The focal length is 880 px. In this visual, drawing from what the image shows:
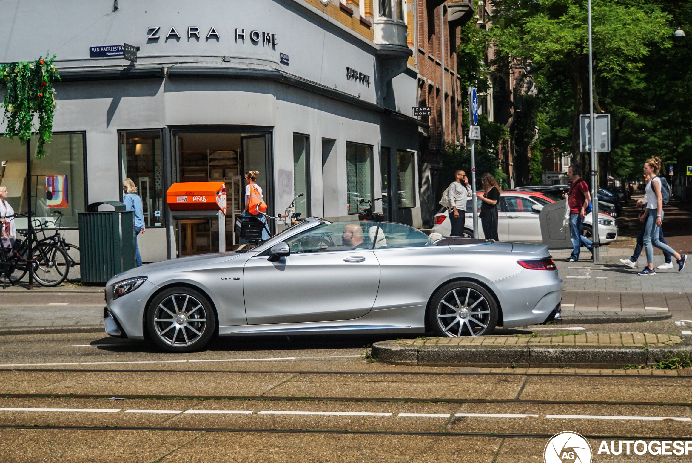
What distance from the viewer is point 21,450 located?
532cm

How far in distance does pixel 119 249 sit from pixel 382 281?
7.31m

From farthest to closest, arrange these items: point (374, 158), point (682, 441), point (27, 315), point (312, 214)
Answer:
point (374, 158)
point (312, 214)
point (27, 315)
point (682, 441)

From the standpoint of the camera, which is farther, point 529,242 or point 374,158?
point 374,158

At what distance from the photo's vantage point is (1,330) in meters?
10.7

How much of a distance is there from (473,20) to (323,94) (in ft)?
98.7

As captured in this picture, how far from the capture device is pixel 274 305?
8.70 m

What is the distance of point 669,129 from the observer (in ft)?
178

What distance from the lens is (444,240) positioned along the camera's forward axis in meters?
9.08

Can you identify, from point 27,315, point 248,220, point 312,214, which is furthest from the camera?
point 312,214

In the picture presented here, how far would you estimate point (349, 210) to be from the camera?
78.9 feet

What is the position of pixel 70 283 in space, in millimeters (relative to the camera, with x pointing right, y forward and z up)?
(-4807, 15383, -900)

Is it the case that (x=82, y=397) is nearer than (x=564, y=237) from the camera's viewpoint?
Yes

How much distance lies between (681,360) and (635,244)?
15.2m

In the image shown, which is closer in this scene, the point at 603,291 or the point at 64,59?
the point at 603,291

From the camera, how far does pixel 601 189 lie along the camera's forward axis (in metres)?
40.3

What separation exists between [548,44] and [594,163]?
9814mm

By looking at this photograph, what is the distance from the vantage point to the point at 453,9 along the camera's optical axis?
41.5 metres

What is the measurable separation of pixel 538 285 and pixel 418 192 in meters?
24.9

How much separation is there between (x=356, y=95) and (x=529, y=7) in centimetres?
917

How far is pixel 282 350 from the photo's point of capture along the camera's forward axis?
896cm

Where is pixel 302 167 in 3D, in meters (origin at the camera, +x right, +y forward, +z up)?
(-1.01, 20.51, 1.48)

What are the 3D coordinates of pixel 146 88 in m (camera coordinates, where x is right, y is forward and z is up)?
(-3.91, 17.26, 2.80)
